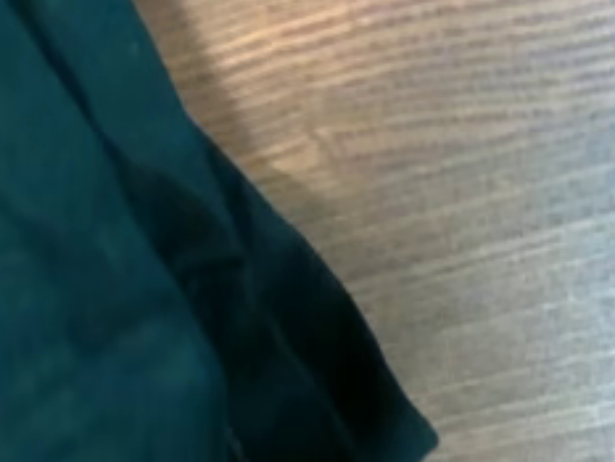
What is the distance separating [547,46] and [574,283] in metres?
0.056

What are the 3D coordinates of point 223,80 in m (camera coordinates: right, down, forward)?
(-0.019, -0.033, 0.188)

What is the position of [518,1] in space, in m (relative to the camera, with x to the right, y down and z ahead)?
(0.045, -0.049, 0.189)

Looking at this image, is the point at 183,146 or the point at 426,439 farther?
the point at 426,439

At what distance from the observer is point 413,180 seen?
0.197m

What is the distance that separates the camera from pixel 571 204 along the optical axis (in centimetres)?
20.2

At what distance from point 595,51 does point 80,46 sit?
0.367 feet

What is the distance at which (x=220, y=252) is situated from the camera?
0.629ft

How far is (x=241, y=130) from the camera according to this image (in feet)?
0.626

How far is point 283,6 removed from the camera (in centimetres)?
18.5

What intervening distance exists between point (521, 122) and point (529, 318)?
0.047 m

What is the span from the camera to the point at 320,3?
0.185 m

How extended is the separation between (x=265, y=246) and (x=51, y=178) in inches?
1.95

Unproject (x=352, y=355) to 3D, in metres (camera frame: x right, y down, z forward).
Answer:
(0.010, 0.029, 0.202)

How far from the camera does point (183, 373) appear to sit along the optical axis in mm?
199

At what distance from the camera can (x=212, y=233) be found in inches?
7.50

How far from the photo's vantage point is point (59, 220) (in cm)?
18.8

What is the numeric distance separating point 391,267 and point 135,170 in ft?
0.207
